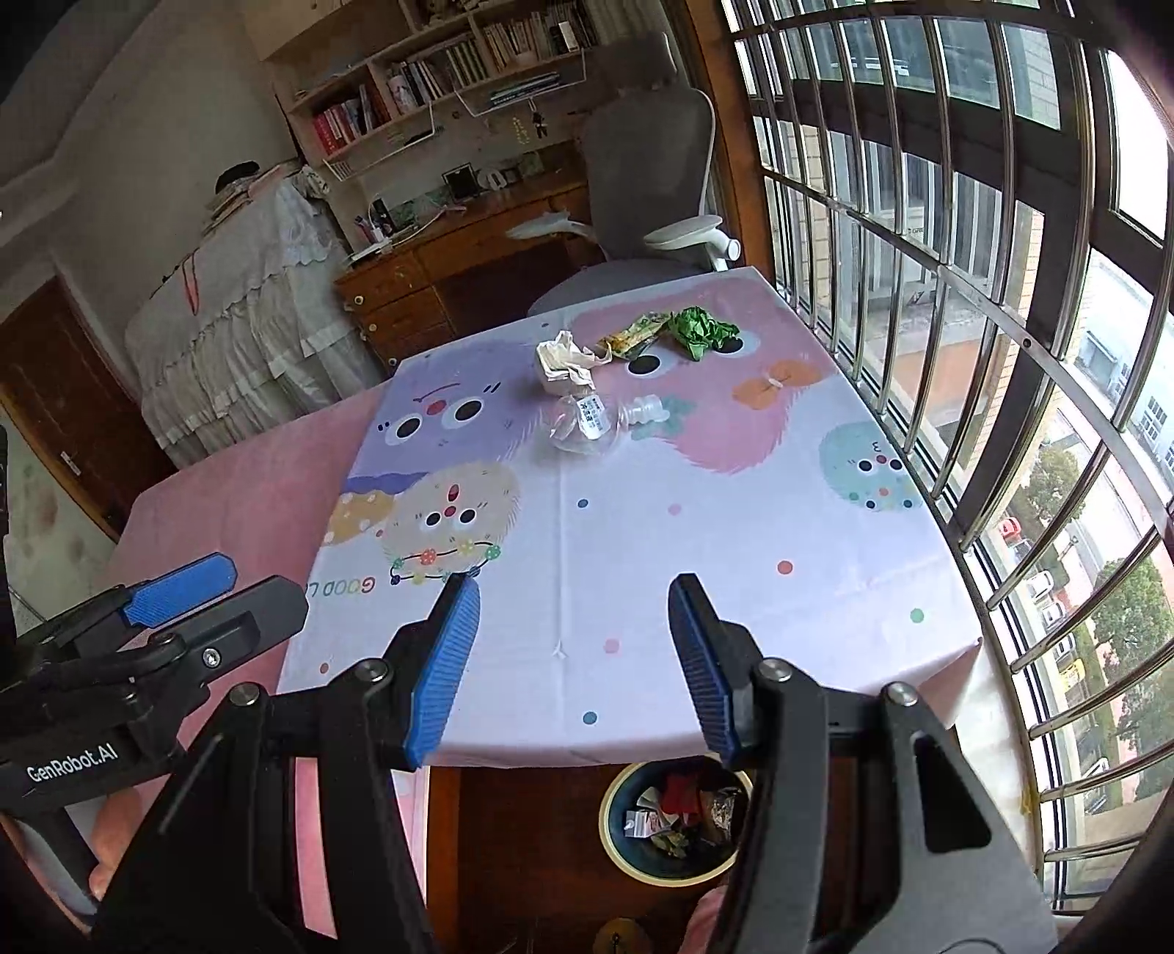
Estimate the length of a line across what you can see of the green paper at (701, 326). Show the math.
Real size: about 6.6 cm
Endpoints: (688, 307), (716, 347)
Size in the image = sqrt((716 - 688)^2 + (347 - 307)^2) = 49 px
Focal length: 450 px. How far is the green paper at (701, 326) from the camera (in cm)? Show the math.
Depth = focal length * real size / size in the image = 450 * 6.6 / 49 = 60.6 cm
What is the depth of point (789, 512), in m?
0.39
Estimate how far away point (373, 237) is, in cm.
158.1
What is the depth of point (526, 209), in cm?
134.2
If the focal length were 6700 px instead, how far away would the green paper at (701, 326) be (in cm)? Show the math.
Depth = focal length * real size / size in the image = 6700 * 6.6 / 49 = 902.4 cm
